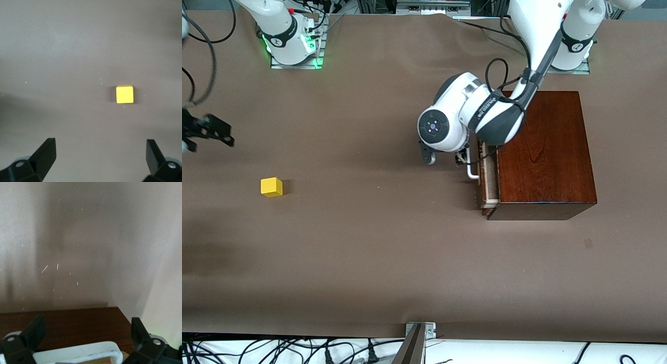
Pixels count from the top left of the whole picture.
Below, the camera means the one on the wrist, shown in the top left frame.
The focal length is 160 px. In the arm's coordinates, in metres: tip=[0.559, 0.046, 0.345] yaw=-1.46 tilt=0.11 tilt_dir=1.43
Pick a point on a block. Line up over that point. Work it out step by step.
Block: at (125, 95)
Where the gripper would land: (118, 97)
Gap right in the image: about 0.019 m
Gap up in the image: about 0.008 m
Image right, in the arm's axes = (cos(yaw), sin(yaw)) = (cos(-1.46), sin(-1.46)) = (0.111, -0.994)
Image up, in the arm's axes = (-sin(yaw), cos(yaw)) = (0.994, 0.111)
Move = gap right * image right + gap up * image up = 0.019 * (0.111, -0.994) + 0.008 * (0.994, 0.111) = (0.010, -0.018) m
Target = tip + move = (0.559, 0.046) + (0.010, -0.018) = (0.569, 0.028) m
Distance to move = sqrt(0.010^2 + (-0.018)^2) = 0.021 m
Already lined up (within 0.02 m)? 0.021 >= 0.02, so no
